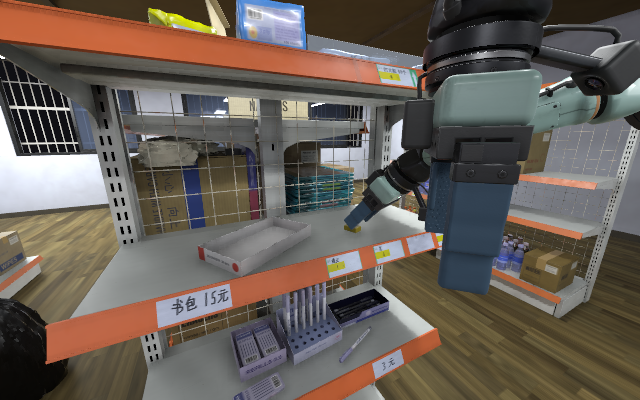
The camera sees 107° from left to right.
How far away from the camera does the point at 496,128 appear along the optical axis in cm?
13.8

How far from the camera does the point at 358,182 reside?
6.40 m

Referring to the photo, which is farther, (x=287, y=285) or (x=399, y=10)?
(x=399, y=10)

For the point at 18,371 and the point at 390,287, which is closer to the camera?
the point at 18,371

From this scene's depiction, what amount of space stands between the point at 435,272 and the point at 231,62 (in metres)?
2.27

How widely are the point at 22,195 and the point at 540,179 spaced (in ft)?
20.86

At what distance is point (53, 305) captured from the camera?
1.70m

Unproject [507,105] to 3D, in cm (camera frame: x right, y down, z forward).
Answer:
(10.5, -5.3, 13.3)

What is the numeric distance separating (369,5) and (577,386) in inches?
125.58

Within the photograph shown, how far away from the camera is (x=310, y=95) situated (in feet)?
1.59

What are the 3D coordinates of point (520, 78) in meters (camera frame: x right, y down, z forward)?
(0.109, -0.066, 0.129)

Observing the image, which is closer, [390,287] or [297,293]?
[297,293]

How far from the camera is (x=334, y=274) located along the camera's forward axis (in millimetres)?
444

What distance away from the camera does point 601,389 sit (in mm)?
1114

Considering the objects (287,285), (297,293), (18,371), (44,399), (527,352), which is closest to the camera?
(287,285)

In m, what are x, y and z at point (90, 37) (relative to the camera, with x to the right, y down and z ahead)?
(-0.223, -0.158, 0.231)

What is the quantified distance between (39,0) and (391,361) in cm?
404.1

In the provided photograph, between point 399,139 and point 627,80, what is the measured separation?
5.91 metres

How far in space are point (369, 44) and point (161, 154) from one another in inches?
140.61

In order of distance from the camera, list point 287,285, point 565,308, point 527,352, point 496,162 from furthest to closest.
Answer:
point 565,308 → point 527,352 → point 287,285 → point 496,162

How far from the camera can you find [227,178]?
661 mm

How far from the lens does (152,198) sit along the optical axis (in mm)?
543

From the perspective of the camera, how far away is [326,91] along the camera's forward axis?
476 mm
